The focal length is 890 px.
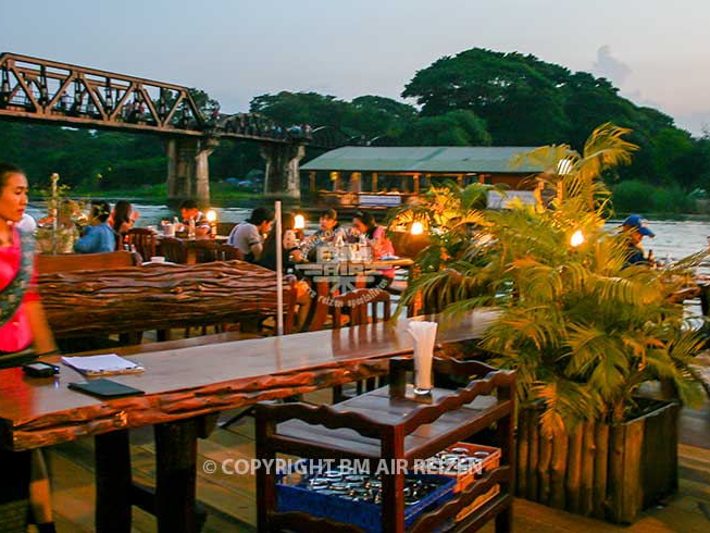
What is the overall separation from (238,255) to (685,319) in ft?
17.3

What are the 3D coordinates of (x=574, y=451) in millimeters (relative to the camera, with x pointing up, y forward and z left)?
(-755, 3619, -894)

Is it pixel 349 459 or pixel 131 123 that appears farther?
pixel 131 123

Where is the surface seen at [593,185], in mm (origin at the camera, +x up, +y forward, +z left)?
(417, 4576, -1226)

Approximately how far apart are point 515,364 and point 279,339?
1.03m

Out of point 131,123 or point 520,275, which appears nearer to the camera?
point 520,275

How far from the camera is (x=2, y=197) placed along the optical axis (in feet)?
9.74

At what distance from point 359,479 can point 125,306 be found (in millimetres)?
2669

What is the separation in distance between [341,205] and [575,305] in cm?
4374

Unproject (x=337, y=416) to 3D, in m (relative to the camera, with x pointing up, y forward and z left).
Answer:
(-0.40, 2.34, 0.05)

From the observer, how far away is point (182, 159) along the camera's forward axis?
61.1m

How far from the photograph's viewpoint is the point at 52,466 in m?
4.29

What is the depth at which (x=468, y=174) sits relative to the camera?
4640cm

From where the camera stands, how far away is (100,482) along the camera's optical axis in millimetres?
3179

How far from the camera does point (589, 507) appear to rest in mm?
3590

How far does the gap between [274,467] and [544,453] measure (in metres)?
1.56

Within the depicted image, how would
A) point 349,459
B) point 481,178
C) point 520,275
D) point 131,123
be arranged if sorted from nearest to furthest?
point 349,459 → point 520,275 → point 481,178 → point 131,123

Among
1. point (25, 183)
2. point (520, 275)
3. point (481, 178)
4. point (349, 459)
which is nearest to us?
point (349, 459)

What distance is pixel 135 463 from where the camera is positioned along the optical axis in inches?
172

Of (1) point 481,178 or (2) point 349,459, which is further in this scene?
(1) point 481,178

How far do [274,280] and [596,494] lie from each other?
2.67m

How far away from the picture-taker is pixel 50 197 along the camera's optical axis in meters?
9.38

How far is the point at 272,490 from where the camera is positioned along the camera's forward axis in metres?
2.57
